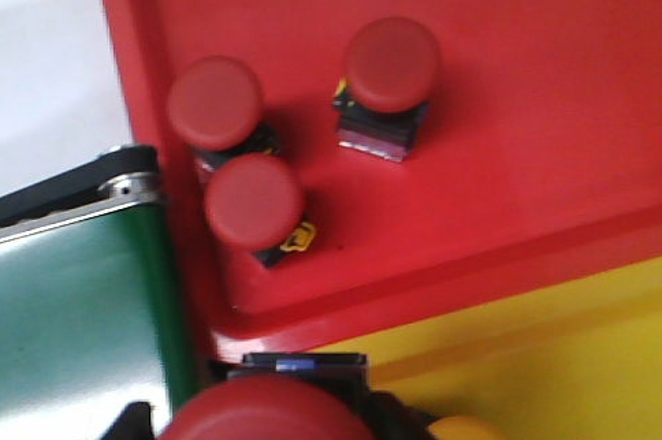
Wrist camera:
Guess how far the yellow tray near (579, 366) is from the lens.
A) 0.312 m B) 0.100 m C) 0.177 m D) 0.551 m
A
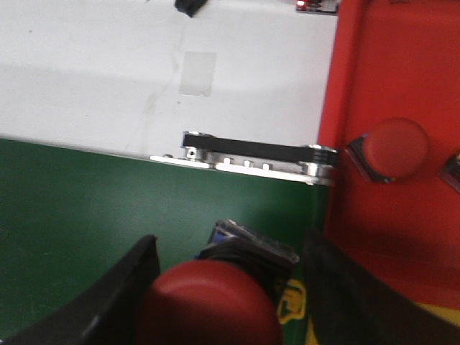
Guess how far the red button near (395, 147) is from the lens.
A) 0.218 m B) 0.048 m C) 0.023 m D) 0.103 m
A
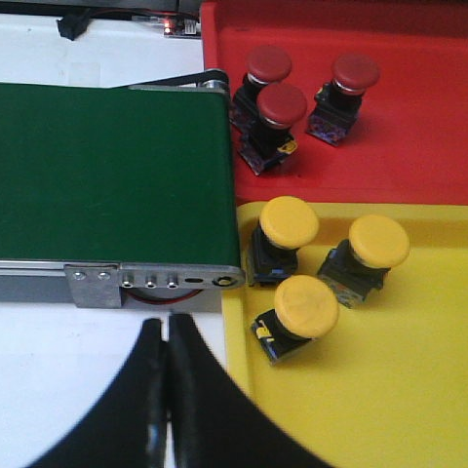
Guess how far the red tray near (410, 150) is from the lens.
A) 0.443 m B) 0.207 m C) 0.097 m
A
